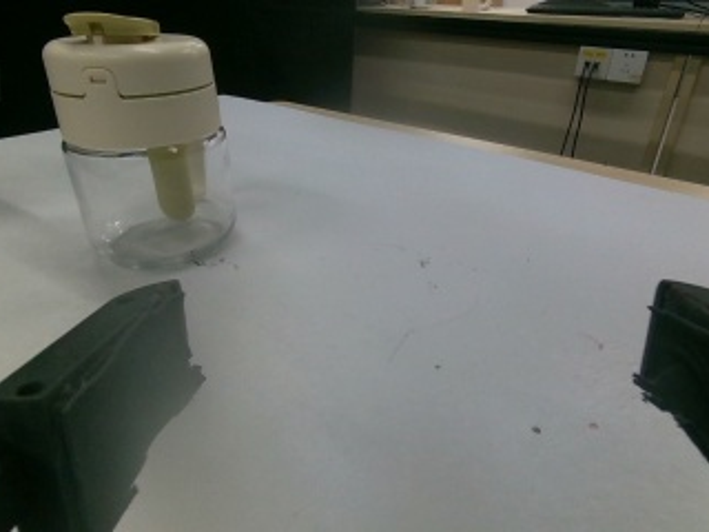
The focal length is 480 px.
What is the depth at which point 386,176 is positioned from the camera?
407 mm

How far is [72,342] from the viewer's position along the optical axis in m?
0.069

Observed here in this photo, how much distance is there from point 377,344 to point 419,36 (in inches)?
60.28

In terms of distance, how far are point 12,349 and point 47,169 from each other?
0.256m

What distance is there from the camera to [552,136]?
1430mm

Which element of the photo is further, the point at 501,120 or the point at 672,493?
the point at 501,120

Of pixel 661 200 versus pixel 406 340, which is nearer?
pixel 406 340

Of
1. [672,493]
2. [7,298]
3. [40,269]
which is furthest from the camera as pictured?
[40,269]

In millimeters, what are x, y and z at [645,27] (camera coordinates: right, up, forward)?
(749, 612, 1204)

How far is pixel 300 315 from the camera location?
242 mm

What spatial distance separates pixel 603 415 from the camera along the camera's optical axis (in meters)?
0.186

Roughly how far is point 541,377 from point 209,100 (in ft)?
0.705

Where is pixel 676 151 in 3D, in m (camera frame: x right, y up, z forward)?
(0.885, 0.313, 1.284)

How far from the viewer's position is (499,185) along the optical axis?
39.1cm

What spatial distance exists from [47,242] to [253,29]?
931mm

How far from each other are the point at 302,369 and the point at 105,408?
0.478 ft

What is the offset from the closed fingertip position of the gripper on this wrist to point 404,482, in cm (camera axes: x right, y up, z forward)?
(0.5, -6.5, 5.0)

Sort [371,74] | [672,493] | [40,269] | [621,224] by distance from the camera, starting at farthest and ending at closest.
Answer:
[371,74]
[621,224]
[40,269]
[672,493]

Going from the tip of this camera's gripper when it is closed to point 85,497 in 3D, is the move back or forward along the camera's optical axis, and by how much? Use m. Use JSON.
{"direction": "back", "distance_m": 0.050}

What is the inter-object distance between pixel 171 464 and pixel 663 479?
171mm

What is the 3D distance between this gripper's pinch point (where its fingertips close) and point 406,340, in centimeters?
11.7

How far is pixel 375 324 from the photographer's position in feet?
0.774

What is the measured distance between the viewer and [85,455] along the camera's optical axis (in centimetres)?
6.2

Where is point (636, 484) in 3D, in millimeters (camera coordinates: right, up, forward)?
(97, -75, 160)

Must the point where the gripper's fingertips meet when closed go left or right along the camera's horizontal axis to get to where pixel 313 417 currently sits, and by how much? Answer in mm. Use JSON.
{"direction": "left", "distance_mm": 28}

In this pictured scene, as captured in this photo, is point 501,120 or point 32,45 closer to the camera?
point 32,45

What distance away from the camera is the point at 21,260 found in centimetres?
28.7
